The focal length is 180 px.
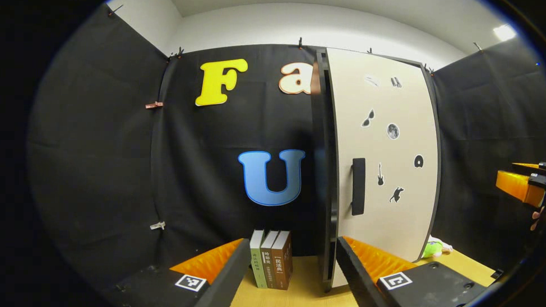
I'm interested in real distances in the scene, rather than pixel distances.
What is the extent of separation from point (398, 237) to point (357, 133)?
384 millimetres

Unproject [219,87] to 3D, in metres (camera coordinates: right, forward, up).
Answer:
(-0.288, 0.856, 0.390)

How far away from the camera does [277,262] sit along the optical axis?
1.688 feet

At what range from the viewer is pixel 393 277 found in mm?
60

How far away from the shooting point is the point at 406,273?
0.190ft

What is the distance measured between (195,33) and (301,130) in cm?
108.9

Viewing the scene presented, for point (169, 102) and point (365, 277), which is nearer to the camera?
point (365, 277)

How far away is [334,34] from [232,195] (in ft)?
4.176

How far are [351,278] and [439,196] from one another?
1.233 metres

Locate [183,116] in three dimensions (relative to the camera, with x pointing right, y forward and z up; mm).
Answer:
(-466, 823, 212)

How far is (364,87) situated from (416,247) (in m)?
0.615

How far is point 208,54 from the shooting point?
85.7 cm

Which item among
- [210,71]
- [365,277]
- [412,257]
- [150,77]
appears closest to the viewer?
[365,277]

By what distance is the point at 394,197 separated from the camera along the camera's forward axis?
388 millimetres

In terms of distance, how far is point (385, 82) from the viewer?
396 mm

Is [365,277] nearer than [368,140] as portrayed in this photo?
Yes

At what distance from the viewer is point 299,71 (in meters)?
0.870

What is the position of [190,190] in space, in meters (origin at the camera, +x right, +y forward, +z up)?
(-0.421, 0.821, -0.206)

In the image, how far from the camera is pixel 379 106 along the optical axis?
0.397 metres

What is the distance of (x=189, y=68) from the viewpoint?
2.747ft

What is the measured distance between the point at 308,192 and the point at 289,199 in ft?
0.329

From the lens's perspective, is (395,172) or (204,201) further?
(204,201)

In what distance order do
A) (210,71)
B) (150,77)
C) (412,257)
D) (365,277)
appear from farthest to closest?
(210,71) → (150,77) → (412,257) → (365,277)
